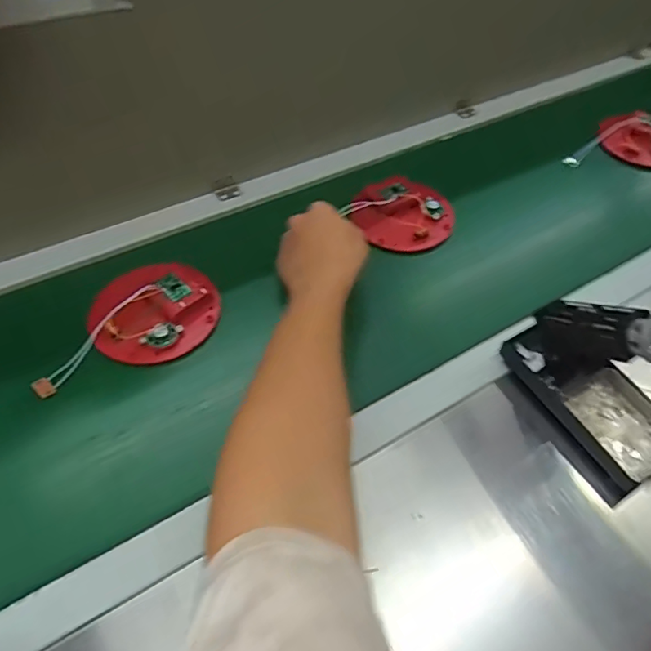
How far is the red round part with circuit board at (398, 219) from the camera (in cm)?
64.3
